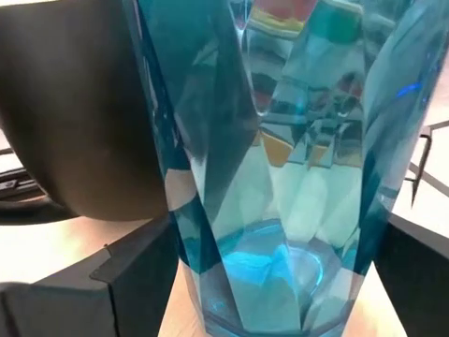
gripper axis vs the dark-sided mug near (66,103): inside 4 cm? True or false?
False
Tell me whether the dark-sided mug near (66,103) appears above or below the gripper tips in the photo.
Above
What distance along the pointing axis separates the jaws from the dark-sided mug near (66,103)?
0.02 m
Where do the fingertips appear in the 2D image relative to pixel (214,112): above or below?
Below
